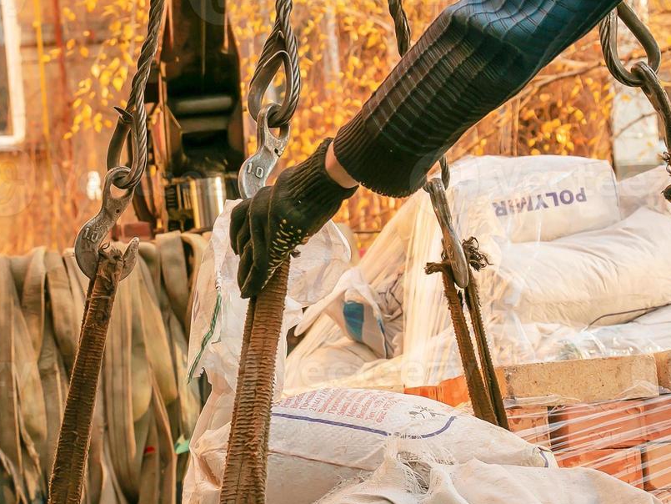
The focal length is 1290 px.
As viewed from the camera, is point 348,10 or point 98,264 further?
point 348,10

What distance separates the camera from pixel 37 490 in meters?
4.46

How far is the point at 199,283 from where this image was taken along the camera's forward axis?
2.56 meters

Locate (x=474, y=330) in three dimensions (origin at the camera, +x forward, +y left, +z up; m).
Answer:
(3.07, -0.33, -0.19)

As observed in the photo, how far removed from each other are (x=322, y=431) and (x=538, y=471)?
1.54 ft

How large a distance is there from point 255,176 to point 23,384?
2458mm

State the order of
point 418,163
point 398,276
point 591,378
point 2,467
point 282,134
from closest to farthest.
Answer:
1. point 418,163
2. point 282,134
3. point 591,378
4. point 2,467
5. point 398,276

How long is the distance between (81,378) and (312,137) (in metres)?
6.93

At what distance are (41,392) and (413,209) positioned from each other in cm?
174

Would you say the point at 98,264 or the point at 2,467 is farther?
the point at 2,467

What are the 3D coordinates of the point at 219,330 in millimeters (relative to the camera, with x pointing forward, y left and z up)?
(2435, 219, -147)

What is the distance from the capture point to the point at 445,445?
2.56 m

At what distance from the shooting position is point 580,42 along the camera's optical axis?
29.1 ft

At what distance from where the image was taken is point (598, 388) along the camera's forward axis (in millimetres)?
3596

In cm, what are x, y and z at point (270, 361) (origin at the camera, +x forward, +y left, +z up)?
(210, 11, -18)

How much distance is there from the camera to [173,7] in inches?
211

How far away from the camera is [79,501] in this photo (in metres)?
2.44

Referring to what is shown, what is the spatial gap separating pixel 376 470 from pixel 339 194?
0.64 meters

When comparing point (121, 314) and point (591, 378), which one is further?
point (121, 314)

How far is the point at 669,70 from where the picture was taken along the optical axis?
8.61m

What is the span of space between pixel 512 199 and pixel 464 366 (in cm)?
231

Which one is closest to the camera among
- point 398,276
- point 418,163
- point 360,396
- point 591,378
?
point 418,163

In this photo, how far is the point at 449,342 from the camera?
461 cm
